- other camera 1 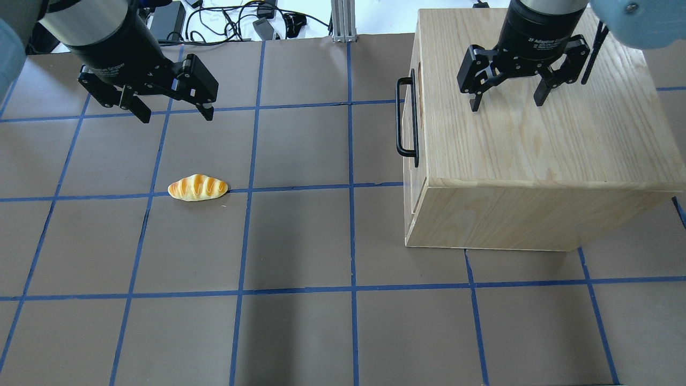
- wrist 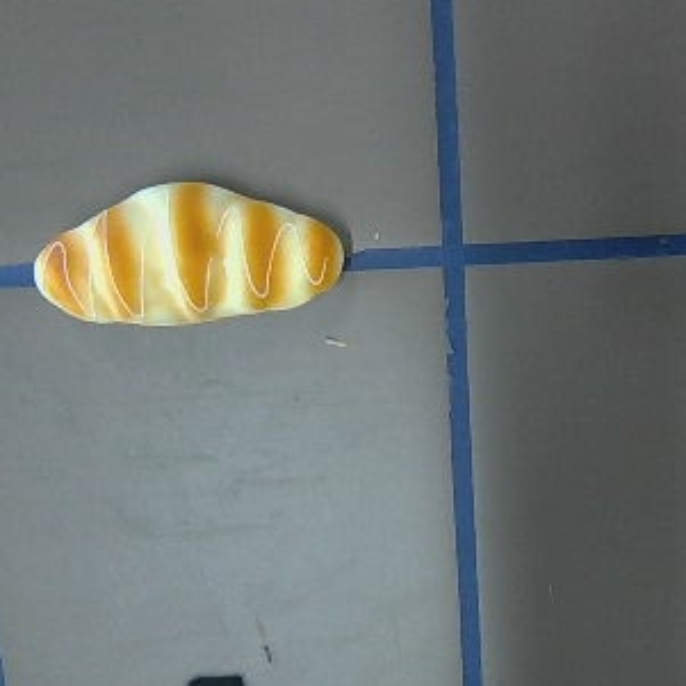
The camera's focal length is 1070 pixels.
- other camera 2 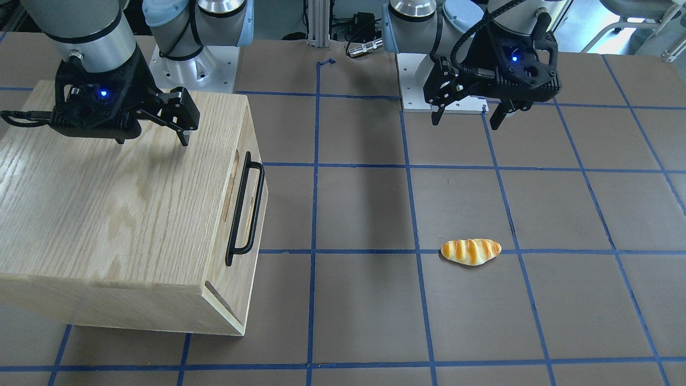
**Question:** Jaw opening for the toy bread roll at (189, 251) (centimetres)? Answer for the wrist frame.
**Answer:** A grasp on the toy bread roll at (189, 251) requires a jaw opening of about 6.0 cm.

